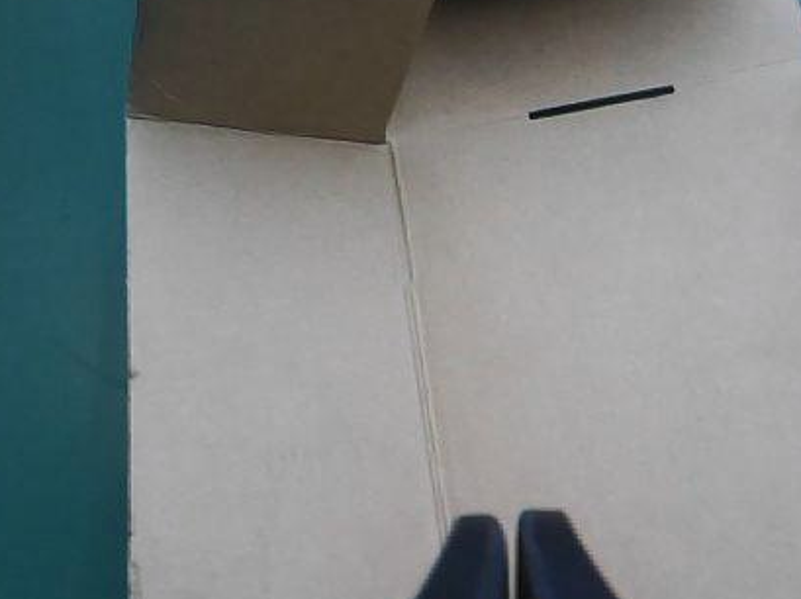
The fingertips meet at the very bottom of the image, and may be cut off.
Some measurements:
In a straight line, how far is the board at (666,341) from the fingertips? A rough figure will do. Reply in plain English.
Something like 237 mm.
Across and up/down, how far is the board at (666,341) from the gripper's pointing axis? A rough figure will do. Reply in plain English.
Go 60 mm to the right and 55 mm down.
